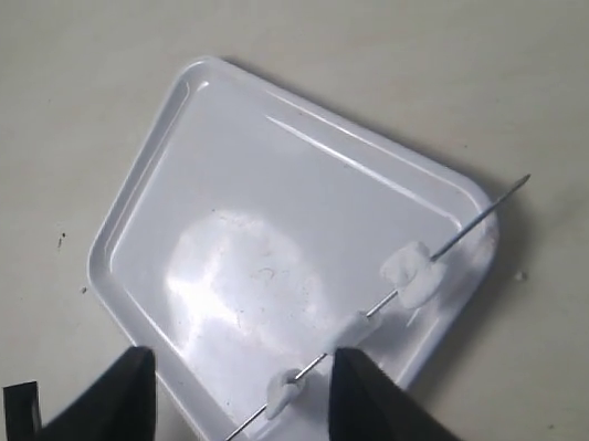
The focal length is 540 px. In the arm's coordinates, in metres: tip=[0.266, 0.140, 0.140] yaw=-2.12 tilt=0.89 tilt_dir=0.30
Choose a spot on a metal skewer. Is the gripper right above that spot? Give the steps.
Metal skewer: pixel (519, 184)
Where the gripper would land: (487, 369)
Gap right in the image ≈ 0.017 m
Gap up in the image ≈ 0.079 m
Image right, in the arm's axes = (cos(yaw), sin(yaw)) = (cos(-2.12), sin(-2.12)) = (-0.522, -0.853)
Image up, in the arm's axes = (-sin(yaw), cos(yaw)) = (0.853, -0.522)
Move = gap right * image right + gap up * image up = 0.017 * (-0.522, -0.853) + 0.079 * (0.853, -0.522) = (0.059, -0.056) m
Target = tip + move = (0.266, 0.140) + (0.059, -0.056) = (0.325, 0.084) m
Distance to move = sqrt(0.059^2 + (-0.056)^2) = 0.081 m
Lined up (within 0.02 m)? 0.081 >= 0.02, so no
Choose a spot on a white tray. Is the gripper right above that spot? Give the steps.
White tray: pixel (262, 209)
Where the gripper would land: (487, 369)
Gap right in the image ≈ -0.124 m
Gap up in the image ≈ 0.088 m
Image right, in the arm's axes = (cos(yaw), sin(yaw)) = (cos(-2.12), sin(-2.12)) = (-0.522, -0.853)
Image up, in the arm's axes = (-sin(yaw), cos(yaw)) = (0.853, -0.522)
Move = gap right * image right + gap up * image up = -0.124 * (-0.522, -0.853) + 0.088 * (0.853, -0.522) = (0.140, 0.060) m
Target = tip + move = (0.266, 0.140) + (0.140, 0.060) = (0.406, 0.200) m
Distance to move = sqrt(0.140^2 + 0.060^2) = 0.152 m
Lined up (within 0.02 m)? 0.152 >= 0.02, so no
